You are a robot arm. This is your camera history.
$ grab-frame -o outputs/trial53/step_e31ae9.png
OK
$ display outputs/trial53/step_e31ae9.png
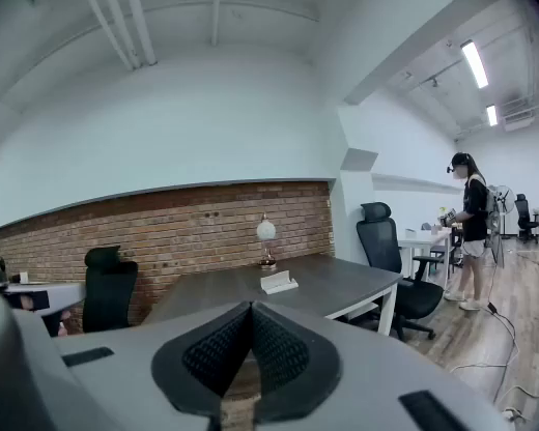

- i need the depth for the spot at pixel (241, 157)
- about 1.129 metres
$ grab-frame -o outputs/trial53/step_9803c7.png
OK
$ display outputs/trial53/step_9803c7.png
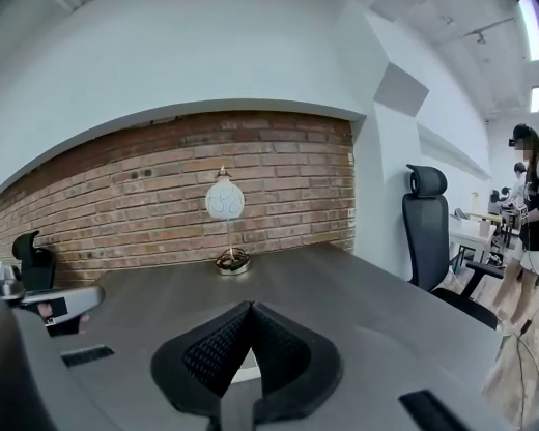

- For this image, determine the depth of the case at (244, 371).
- about 0.181 metres
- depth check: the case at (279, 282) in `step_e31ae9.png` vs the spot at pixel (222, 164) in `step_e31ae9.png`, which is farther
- the spot at pixel (222, 164) in `step_e31ae9.png`
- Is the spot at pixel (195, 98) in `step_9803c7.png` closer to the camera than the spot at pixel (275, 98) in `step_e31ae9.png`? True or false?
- true
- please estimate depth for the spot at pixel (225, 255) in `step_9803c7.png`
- about 0.617 metres
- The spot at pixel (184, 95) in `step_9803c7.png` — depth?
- about 0.465 metres
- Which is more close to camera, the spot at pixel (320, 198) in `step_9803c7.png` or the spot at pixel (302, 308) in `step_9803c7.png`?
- the spot at pixel (302, 308) in `step_9803c7.png`
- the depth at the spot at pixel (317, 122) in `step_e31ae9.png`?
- about 1.382 metres
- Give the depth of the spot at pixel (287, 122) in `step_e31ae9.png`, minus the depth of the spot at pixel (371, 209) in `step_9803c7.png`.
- 0.515 metres
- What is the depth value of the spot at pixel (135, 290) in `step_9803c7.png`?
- about 0.411 metres
